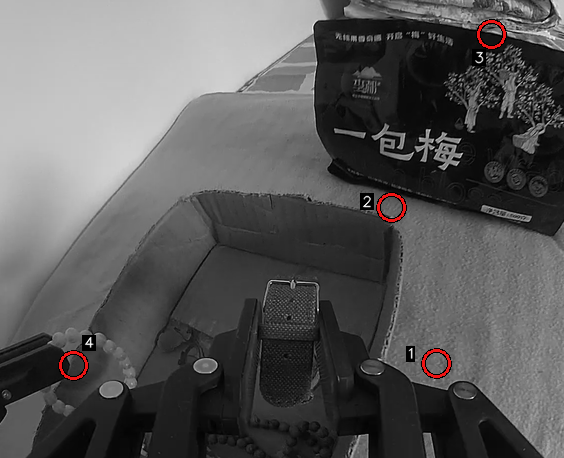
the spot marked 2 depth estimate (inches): 10.2
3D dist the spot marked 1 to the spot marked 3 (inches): 8.8
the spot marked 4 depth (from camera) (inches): 6.3
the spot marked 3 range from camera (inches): 5.6
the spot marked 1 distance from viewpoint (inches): 6.6
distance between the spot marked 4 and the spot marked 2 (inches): 11.1
